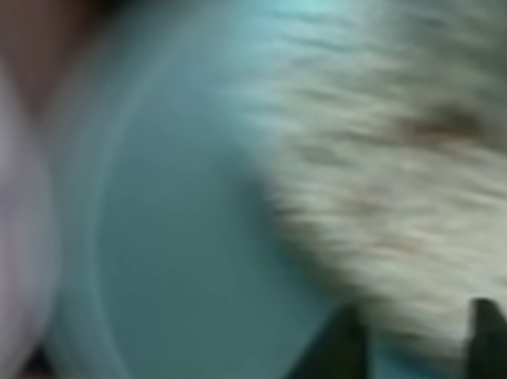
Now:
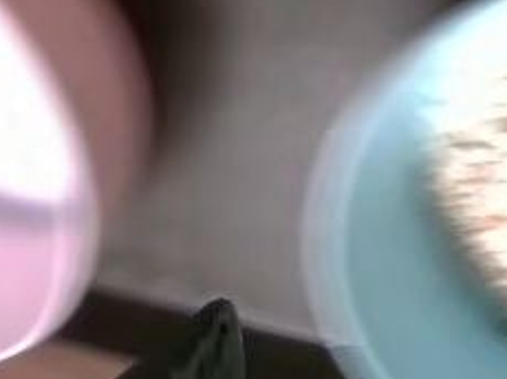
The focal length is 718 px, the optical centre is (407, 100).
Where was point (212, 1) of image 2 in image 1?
out of view
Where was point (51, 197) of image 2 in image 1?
out of view
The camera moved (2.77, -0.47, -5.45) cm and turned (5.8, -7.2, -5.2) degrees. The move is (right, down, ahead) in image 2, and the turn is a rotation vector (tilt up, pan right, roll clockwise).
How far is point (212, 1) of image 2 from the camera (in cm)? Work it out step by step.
In image 1: out of view, so can't triangulate
Depth by eye: about 17.6 cm
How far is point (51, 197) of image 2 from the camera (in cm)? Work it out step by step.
In image 1: out of view, so can't triangulate
Depth by eye: about 20.6 cm
